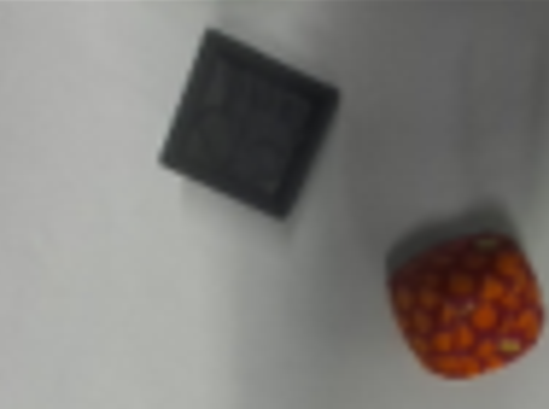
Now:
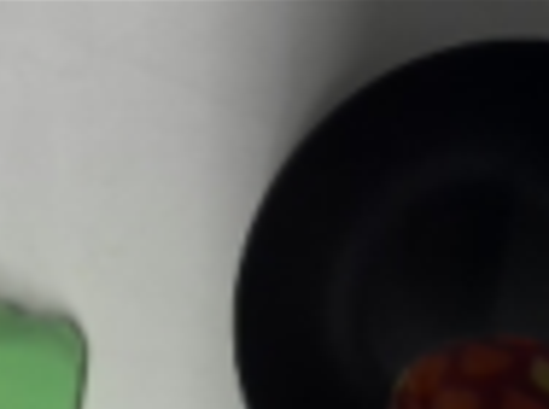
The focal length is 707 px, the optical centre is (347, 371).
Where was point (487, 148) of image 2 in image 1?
out of view
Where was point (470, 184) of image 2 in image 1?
out of view
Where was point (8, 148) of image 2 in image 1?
out of view
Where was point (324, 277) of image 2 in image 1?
out of view
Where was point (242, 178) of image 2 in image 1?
out of view
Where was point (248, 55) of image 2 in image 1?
out of view
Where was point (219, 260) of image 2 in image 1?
out of view
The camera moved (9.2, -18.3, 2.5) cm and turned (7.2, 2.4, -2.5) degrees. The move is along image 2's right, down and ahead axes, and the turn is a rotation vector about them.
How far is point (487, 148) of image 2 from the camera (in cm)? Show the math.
Same point in image 1: out of view, so can't triangulate
Depth by eye ≈ 26.2 cm
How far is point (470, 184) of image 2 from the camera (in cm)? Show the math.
Same point in image 1: out of view, so can't triangulate
Depth by eye ≈ 27.0 cm
